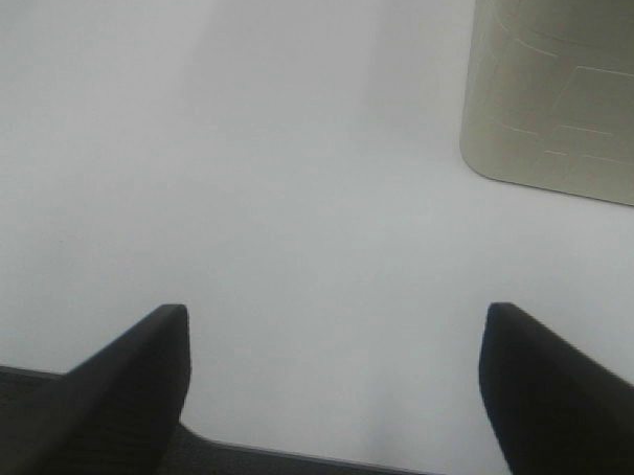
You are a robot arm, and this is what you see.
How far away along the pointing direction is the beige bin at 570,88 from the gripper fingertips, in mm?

Something like 190 millimetres.

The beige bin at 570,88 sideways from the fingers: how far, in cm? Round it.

Roughly 13 centimetres right for the beige bin at 570,88.

